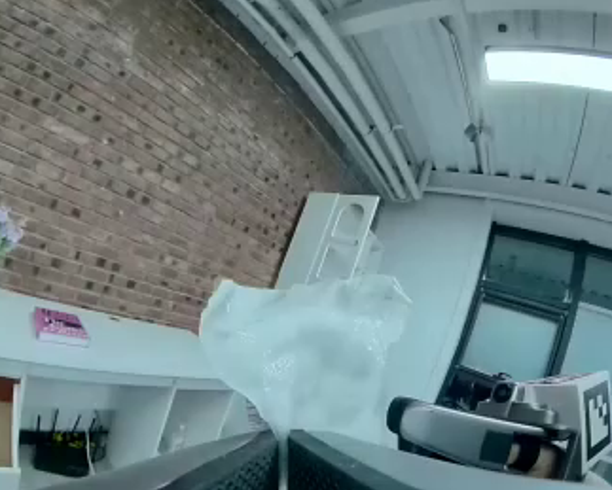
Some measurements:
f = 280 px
Query: depth from camera for the bag near (307, 352)
Tell me briefly.
Result: The range from the camera to the bag near (307, 352) is 0.3 feet.
Query: depth from camera for the spot at (216, 432)
Tell me briefly.
Result: The range from the camera to the spot at (216, 432) is 3.7 feet.
Query: depth from camera for the spot at (160, 87)
Tell me briefly.
Result: The range from the camera to the spot at (160, 87) is 4.3 feet.
